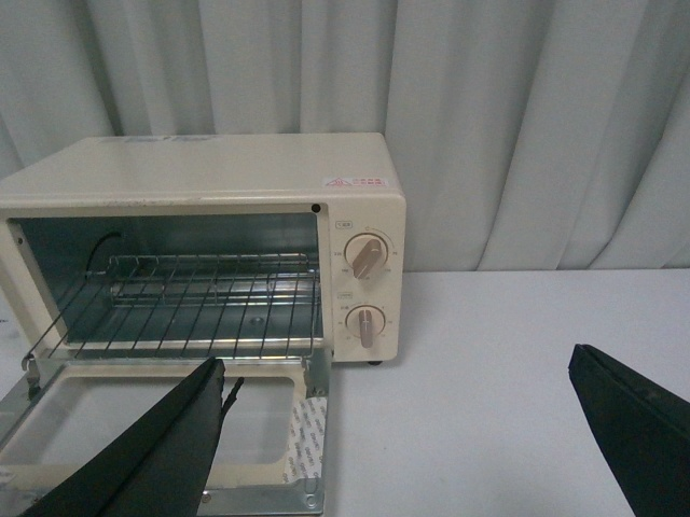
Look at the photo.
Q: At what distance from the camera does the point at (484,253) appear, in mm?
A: The camera is 597 mm from the point at (484,253).
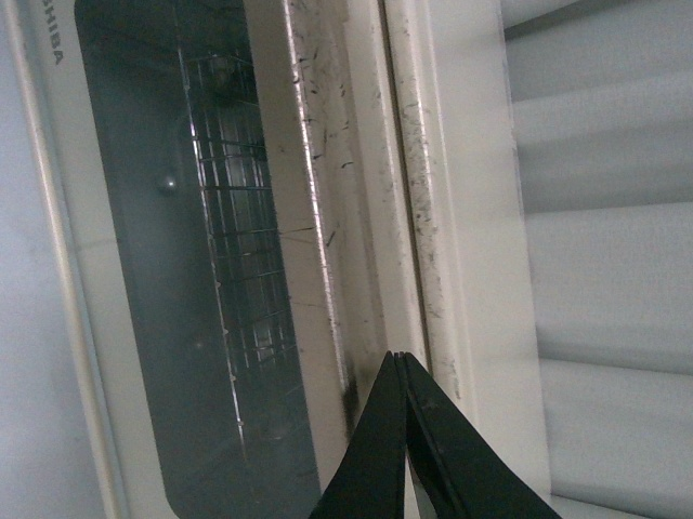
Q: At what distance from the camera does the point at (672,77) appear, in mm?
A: The camera is 230 mm from the point at (672,77).
